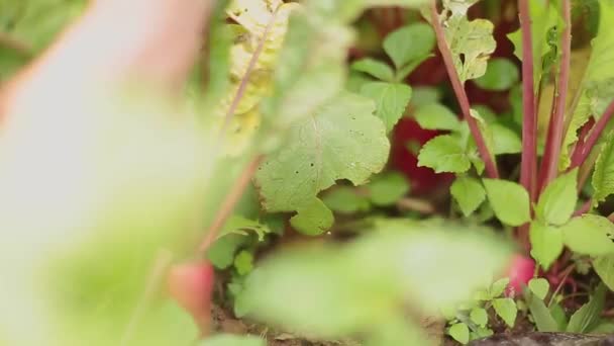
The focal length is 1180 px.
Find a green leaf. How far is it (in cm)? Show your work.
Position in the image: (371, 277)
Endpoints: (241, 301), (510, 251)
Apparent span = sqrt((510 - 241)**2 + (301 - 251)**2) = 274 px
Real span ~ 9.2 cm
Depth = focal length * real span / apparent span = 1180 * 9.2 / 274 = 39.6 cm
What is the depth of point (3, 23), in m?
0.74
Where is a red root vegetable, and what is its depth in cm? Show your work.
Position in the image: (193, 290)
Endpoints: (186, 263), (206, 333)
Apparent span = sqrt((206 - 186)**2 + (333 - 263)**2) = 73 px
Real span ~ 4.1 cm
Depth = focal length * real span / apparent span = 1180 * 4.1 / 73 = 66.3 cm
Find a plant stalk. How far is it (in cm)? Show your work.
Position in the image: (230, 202)
Endpoints: (200, 252), (260, 155)
Apparent span = sqrt((260 - 200)**2 + (252 - 155)**2) = 114 px
Real span ~ 5.9 cm
Depth = focal length * real span / apparent span = 1180 * 5.9 / 114 = 61.1 cm
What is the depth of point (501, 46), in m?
0.99
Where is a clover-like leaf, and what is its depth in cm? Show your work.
Position in the image: (388, 100)
Endpoints: (372, 82), (402, 115)
Apparent span = sqrt((402 - 372)**2 + (115 - 82)**2) = 45 px
Real span ~ 3.3 cm
Depth = focal length * real span / apparent span = 1180 * 3.3 / 45 = 86.5 cm
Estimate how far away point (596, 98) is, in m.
0.86
